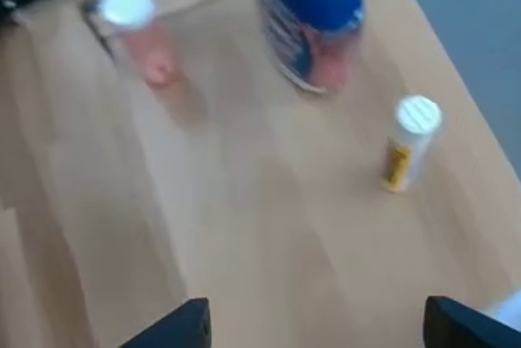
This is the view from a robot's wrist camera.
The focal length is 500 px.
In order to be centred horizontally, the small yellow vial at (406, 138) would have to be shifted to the left.
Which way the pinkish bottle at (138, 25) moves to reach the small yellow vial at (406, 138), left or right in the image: right.
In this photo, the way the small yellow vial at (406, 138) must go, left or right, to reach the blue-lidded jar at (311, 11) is left.
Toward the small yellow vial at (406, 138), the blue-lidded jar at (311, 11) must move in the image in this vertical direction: down.
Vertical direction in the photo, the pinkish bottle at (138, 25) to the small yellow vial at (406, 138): down.
